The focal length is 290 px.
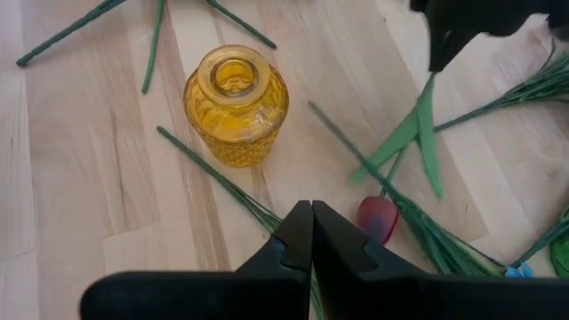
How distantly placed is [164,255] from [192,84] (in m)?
0.139

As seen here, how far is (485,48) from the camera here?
1.114 feet

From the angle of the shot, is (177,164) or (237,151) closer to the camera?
(237,151)

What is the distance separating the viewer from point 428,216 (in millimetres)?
263

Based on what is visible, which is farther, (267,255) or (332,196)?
(332,196)

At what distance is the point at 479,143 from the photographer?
297 millimetres

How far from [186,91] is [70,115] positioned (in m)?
0.143

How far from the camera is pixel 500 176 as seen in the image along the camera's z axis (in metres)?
0.288

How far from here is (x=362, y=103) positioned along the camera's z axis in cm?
29.7

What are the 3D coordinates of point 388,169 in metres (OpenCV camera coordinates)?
(0.099, 0.008, 0.277)

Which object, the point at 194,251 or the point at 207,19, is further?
the point at 207,19

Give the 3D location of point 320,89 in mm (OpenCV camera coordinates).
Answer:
(36, -74, 296)

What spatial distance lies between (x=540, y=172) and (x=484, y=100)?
0.306 ft

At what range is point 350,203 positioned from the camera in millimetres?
262

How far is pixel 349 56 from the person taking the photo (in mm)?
314

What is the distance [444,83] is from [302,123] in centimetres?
17.2

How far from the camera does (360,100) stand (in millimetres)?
298

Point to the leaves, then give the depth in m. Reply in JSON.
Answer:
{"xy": [418, 133], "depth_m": 0.259}

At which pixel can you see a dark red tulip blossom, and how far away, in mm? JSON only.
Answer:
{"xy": [380, 218], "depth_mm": 235}
